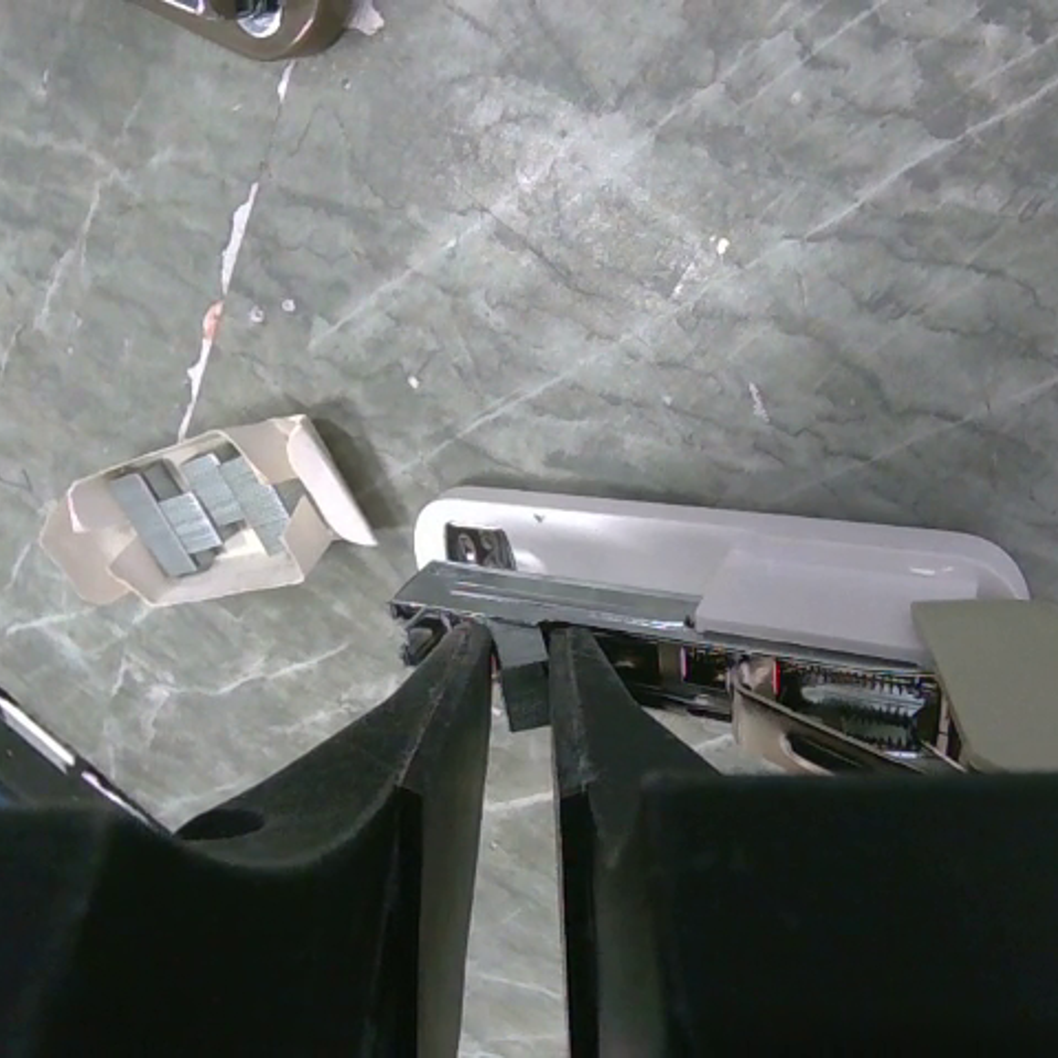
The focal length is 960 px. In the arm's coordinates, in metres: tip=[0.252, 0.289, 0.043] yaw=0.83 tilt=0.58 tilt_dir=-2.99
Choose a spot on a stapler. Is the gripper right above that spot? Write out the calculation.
Stapler: at (721, 583)
Going straight down, the gripper lands at: (573, 588)
Error right in the image ≈ 0.027 m
Error up in the image ≈ 0.012 m
Image right, in the arm's axes = (cos(yaw), sin(yaw)) = (cos(0.83), sin(0.83)) = (0.675, 0.738)
Image up, in the arm's axes = (-sin(yaw), cos(yaw)) = (-0.738, 0.675)
Move = error right * image right + error up * image up = 0.027 * (0.675, 0.738) + 0.012 * (-0.738, 0.675) = (0.009, 0.028) m
Goal = tip + move = (0.252, 0.289) + (0.009, 0.028) = (0.261, 0.317) m
Length of the move = sqrt(0.009^2 + 0.028^2) = 0.029 m
Lined up (within 0.02 m)? 0.029 >= 0.02, so no
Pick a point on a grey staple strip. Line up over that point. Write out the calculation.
Grey staple strip: at (521, 688)
Going straight down, the gripper lands at: (573, 588)
Error right in the image ≈ 0.001 m
Error up in the image ≈ -0.007 m
Image right, in the arm's axes = (cos(yaw), sin(yaw)) = (cos(0.83), sin(0.83)) = (0.675, 0.738)
Image up, in the arm's axes = (-sin(yaw), cos(yaw)) = (-0.738, 0.675)
Move = error right * image right + error up * image up = 0.001 * (0.675, 0.738) + (-0.007) * (-0.738, 0.675) = (0.006, -0.004) m
Goal = tip + move = (0.252, 0.289) + (0.006, -0.004) = (0.258, 0.285) m
Length of the move = sqrt(0.006^2 + (-0.004)^2) = 0.007 m
Lined up already (within 0.02 m)? 0.007 < 0.02, so yes
